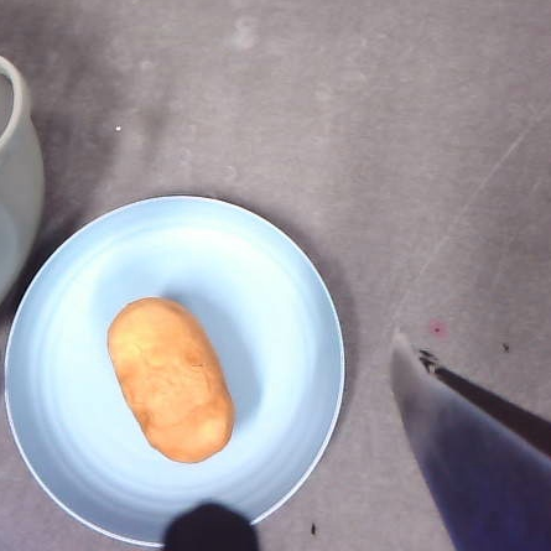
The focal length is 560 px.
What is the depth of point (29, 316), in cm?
35.0
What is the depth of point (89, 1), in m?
0.446
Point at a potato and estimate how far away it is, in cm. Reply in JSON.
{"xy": [162, 355], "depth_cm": 29.1}
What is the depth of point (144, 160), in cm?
39.4
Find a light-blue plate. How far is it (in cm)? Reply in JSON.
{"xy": [207, 254], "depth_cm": 35.9}
